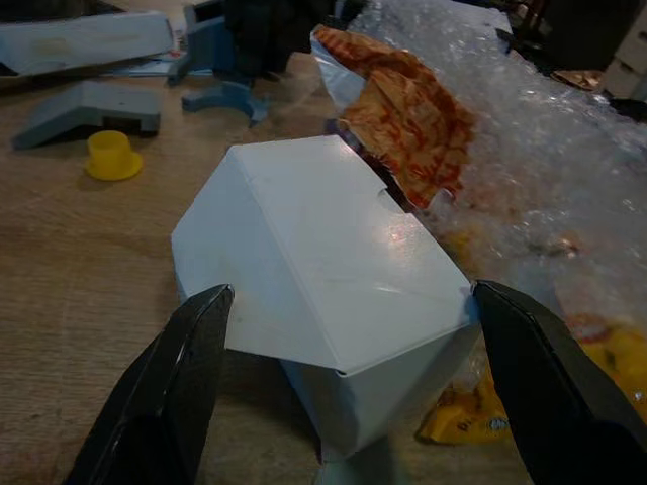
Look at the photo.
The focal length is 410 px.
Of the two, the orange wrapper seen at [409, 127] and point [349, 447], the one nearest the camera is point [349, 447].
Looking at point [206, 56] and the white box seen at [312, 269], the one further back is point [206, 56].
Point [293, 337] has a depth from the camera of 9.8cm.
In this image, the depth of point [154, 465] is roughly 6.6cm.
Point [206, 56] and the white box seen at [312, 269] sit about 27.0cm from each other.
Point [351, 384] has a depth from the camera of 9.3cm.
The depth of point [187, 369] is 7.6cm.
